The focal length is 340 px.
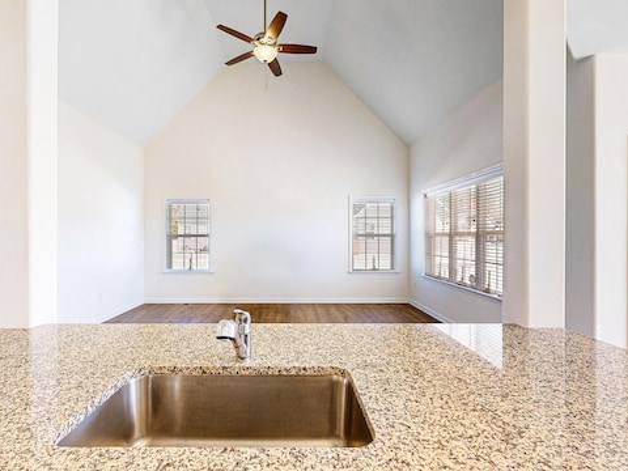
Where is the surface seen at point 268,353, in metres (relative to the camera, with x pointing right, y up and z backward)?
(-0.15, -0.37, -1.08)

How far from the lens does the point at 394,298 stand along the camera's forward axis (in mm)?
6227

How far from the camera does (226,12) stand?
4.46 meters

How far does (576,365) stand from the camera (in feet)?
3.29

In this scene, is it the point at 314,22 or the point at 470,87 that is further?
the point at 314,22

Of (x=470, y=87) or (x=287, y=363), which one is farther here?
(x=470, y=87)

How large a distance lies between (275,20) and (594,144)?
9.47ft

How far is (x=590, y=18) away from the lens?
2.54 metres

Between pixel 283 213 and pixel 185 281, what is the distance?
6.93ft

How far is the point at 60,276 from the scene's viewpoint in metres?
3.67

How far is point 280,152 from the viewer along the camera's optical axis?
19.7ft

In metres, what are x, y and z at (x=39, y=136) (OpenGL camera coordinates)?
(-1.08, 0.39, -1.27)

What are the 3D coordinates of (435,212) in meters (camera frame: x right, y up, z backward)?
(1.78, 0.34, -5.28)

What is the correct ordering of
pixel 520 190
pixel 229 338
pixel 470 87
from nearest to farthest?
pixel 229 338
pixel 520 190
pixel 470 87

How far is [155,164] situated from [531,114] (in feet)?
19.1

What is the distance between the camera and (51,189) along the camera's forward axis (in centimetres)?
133

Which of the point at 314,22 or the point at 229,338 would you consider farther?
the point at 314,22

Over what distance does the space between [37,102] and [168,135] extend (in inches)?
196

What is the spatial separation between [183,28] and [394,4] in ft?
8.48

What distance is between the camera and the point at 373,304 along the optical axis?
6113mm

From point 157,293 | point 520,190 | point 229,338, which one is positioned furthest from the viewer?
point 157,293

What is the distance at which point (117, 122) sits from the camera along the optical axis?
15.5 ft

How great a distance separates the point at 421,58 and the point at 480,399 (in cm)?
406
